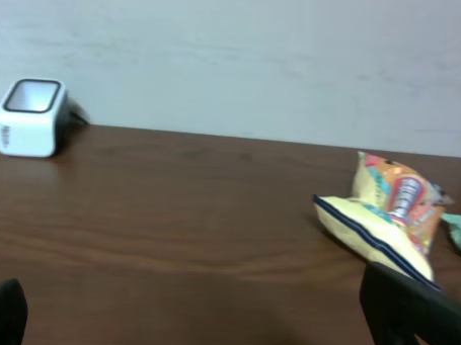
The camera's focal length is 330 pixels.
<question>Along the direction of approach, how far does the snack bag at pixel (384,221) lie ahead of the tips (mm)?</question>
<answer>216 millimeters</answer>
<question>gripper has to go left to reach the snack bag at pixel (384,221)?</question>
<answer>no</answer>
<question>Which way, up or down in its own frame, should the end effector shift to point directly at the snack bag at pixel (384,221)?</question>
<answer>down</answer>
